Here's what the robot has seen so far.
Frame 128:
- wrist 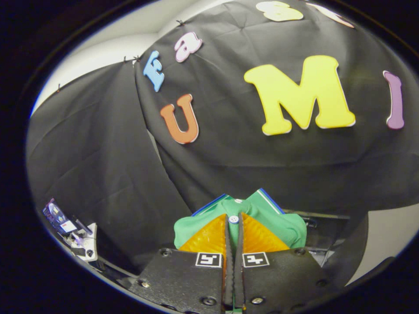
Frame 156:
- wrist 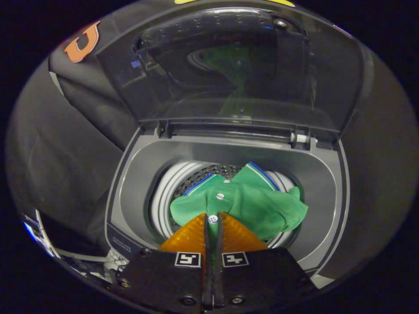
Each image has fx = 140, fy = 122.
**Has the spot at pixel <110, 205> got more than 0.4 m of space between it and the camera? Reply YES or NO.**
NO

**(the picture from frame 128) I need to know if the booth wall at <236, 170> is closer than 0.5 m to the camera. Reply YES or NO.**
NO

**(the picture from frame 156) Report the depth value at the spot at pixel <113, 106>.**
0.587 m

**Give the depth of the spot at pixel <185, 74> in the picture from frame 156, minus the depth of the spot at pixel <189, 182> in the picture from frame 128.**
-0.873 m

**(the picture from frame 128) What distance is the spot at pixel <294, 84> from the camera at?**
0.347 m

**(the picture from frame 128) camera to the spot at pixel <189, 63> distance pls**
0.567 m

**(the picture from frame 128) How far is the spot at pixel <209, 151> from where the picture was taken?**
0.754 m

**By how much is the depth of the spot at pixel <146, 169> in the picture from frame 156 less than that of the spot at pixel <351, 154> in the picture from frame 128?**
0.057 m

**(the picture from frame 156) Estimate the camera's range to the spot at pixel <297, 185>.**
0.210 m

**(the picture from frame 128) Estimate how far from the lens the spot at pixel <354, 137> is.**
0.285 m

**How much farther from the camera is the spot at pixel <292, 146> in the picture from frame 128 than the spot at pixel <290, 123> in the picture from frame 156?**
0.290 m

